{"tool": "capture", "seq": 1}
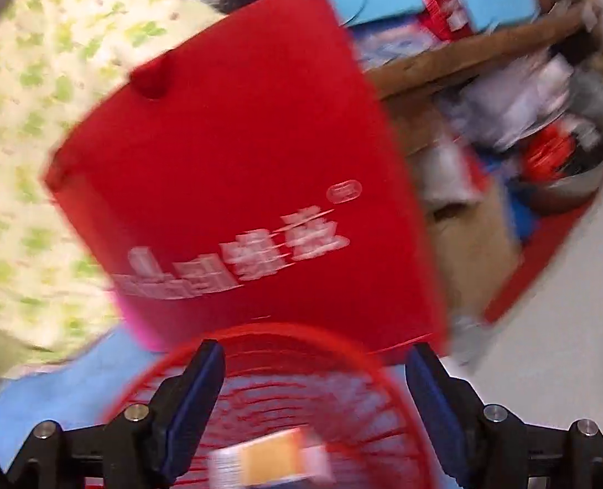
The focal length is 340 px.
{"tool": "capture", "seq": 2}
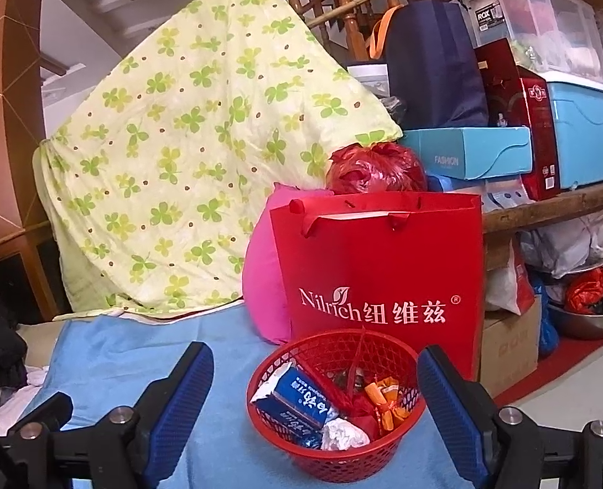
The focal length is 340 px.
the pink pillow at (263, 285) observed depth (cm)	78.7
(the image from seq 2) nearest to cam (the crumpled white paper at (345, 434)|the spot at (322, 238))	crumpled white paper at (345, 434)
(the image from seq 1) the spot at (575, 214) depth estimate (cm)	86.4
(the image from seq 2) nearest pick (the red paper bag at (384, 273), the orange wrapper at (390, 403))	orange wrapper
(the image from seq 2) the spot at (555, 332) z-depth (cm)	95.9
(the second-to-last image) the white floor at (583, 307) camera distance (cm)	62.1
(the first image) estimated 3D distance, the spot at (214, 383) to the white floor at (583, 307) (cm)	90.3
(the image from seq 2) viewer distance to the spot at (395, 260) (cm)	45.2
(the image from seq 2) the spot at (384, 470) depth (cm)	39.4
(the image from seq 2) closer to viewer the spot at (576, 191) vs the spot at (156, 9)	spot at (576, 191)
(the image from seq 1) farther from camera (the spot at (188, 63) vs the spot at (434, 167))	spot at (434, 167)
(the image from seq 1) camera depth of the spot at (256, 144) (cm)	20.2
